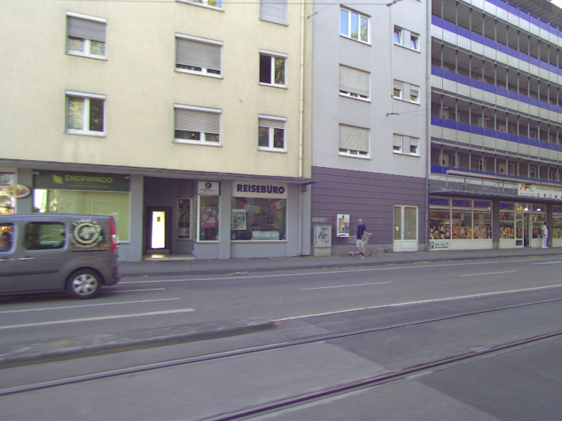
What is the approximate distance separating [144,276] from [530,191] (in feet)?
77.5

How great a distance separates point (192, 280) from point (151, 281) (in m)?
1.01

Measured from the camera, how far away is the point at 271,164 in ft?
55.3

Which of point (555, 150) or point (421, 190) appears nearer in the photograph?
point (421, 190)

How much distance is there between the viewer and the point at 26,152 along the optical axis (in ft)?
45.4

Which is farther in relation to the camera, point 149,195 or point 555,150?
point 555,150

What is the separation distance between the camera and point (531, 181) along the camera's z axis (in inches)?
943

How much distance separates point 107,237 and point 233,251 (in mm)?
8027

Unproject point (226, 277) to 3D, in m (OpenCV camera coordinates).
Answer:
(-1.58, 1.88, 11.48)

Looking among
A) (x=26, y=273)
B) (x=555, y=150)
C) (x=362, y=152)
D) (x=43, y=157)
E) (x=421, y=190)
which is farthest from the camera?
(x=555, y=150)

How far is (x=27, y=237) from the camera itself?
795 cm

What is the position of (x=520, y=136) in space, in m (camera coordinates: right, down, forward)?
(16.37, -4.84, 25.64)

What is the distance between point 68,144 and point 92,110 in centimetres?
399

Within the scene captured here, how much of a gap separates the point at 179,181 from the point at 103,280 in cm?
980

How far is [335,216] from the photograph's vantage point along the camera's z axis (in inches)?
702

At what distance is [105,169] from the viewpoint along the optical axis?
48.5 ft

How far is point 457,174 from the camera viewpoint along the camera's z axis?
2244 cm

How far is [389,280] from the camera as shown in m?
10.3

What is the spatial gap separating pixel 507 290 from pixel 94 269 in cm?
898

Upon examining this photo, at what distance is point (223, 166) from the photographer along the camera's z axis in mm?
16126

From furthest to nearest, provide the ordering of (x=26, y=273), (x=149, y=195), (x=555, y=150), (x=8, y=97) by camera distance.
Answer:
(x=555, y=150) → (x=149, y=195) → (x=8, y=97) → (x=26, y=273)

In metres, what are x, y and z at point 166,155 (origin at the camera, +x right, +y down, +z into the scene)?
(-4.44, -2.05, 15.37)

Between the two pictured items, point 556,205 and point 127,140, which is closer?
point 127,140
